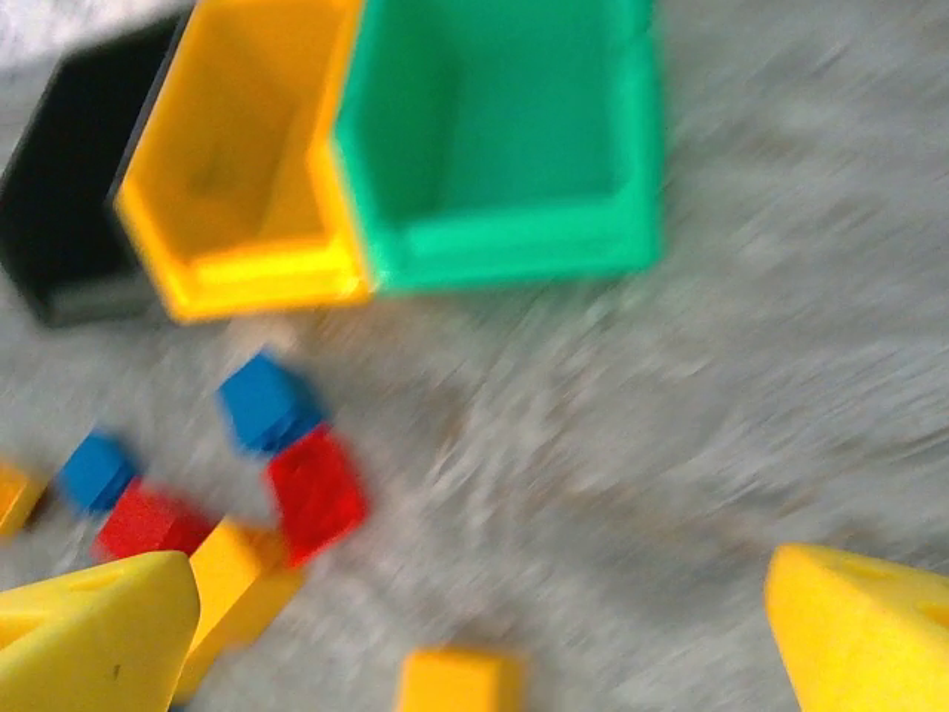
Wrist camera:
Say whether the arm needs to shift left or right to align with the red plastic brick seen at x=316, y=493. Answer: left
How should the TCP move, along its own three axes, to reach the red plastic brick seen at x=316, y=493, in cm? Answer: left: 6.7 centimetres / down: 8.2 centimetres / forward: 12.4 centimetres
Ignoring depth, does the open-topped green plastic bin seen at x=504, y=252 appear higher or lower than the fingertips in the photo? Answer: higher
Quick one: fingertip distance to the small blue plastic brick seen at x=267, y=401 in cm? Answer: 18.8 centimetres
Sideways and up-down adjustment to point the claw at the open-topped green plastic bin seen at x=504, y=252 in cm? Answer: right: 1.1 centimetres / up: 1.1 centimetres
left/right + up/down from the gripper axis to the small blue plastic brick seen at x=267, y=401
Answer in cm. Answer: left: 9.3 centimetres / down: 5.5 centimetres
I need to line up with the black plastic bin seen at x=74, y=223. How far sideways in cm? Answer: left: 25.5 centimetres
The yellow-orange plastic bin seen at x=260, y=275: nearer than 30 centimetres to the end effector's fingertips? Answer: yes
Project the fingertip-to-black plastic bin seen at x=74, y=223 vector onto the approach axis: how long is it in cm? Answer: 29.7 centimetres
